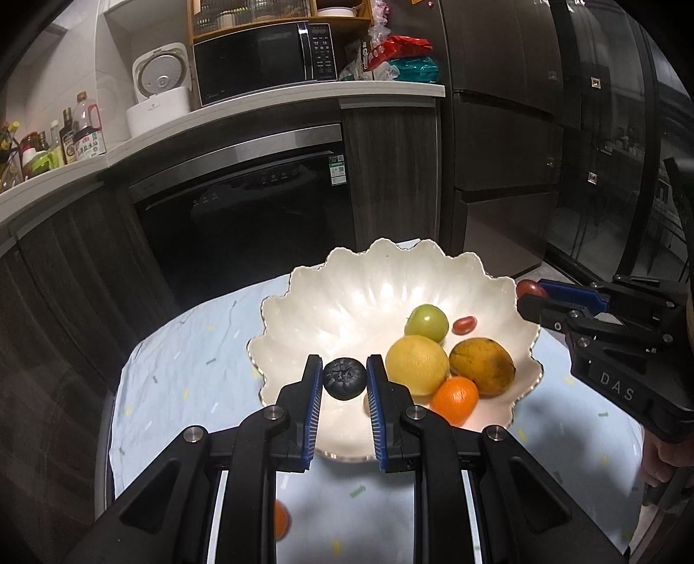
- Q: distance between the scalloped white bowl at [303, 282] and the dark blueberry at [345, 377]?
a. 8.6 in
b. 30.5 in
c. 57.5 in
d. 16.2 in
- a
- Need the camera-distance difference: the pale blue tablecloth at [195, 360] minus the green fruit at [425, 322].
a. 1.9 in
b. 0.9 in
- a
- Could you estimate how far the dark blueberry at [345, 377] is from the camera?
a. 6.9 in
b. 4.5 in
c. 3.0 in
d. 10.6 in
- b
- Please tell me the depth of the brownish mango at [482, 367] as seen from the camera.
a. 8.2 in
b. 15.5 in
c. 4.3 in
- a
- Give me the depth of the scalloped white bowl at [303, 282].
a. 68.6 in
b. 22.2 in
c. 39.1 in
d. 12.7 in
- d
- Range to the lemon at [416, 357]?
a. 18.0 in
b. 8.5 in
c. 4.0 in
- b
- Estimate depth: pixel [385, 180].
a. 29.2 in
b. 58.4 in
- a
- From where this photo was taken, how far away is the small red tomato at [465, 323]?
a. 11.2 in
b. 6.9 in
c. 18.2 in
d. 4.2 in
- a
